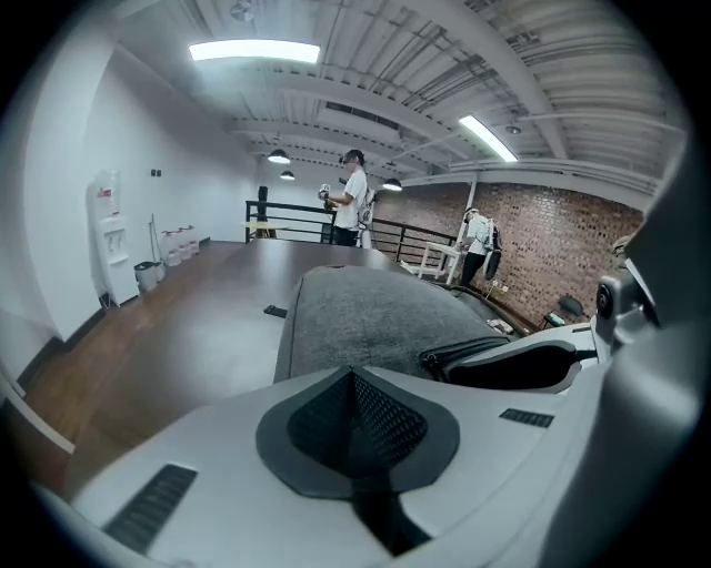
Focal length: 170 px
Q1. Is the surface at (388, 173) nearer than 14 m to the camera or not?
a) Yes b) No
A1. a

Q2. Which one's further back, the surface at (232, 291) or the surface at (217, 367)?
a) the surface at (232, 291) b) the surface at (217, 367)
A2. a

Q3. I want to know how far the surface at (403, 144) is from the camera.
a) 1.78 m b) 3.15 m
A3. b

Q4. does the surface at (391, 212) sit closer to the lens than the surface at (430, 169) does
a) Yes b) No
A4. b

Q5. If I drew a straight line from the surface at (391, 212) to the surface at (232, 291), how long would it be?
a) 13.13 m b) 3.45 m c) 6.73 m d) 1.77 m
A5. c

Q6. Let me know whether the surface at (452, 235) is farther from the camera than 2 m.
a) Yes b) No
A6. a

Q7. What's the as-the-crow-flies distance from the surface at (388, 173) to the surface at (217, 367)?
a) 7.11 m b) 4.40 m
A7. a

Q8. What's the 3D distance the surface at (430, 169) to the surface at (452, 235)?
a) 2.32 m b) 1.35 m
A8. a

